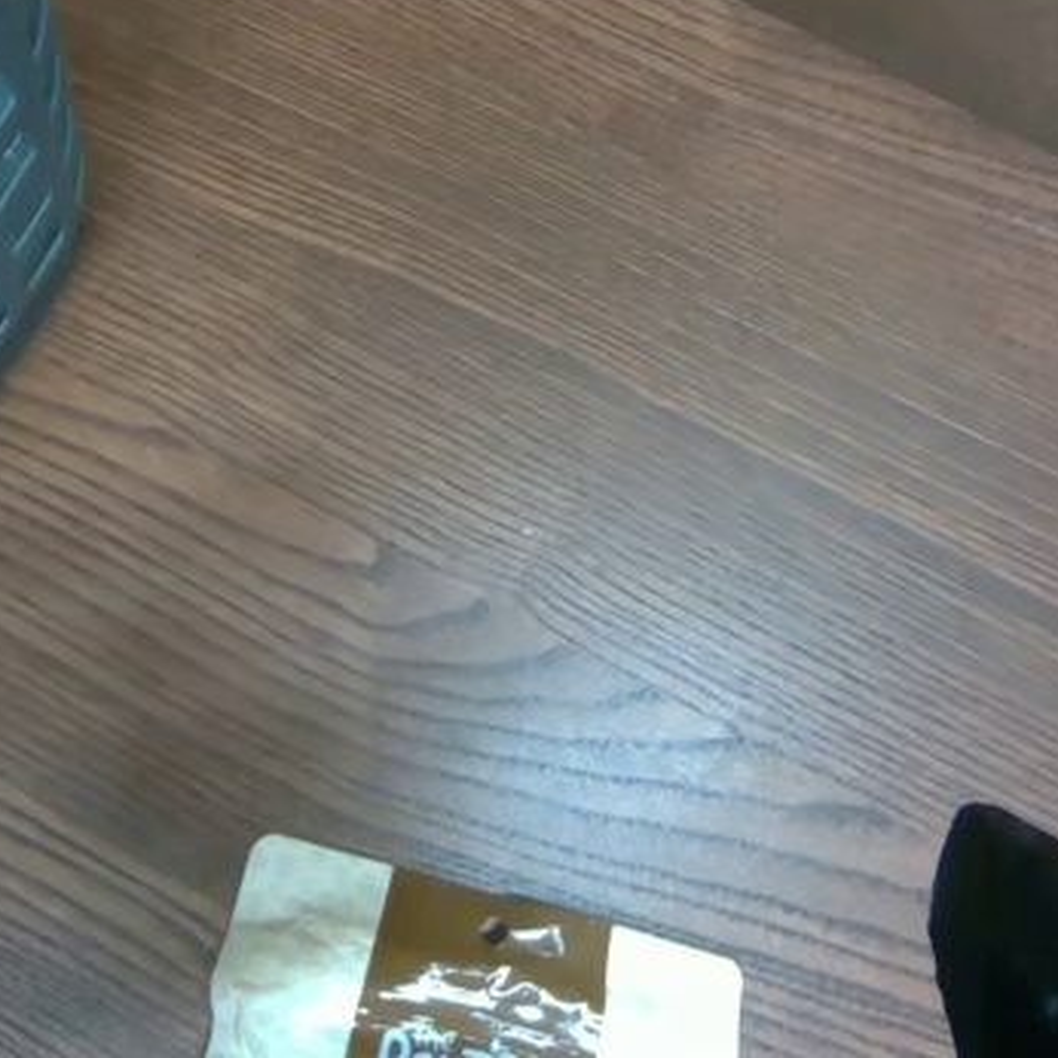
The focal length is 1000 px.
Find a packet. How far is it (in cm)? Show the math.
Location: (386, 964)
Opposite edges: (224, 946), (683, 946)
Apparent size = 683 − 224 = 459 px
Actual size ≈ 14.0 cm
Distance = focal length × actual size ÷ apparent size = 1000 × 14.0 ÷ 459 = 30.5 cm
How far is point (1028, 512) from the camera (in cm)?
34.4
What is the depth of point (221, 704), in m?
0.316
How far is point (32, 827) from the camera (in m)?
0.305
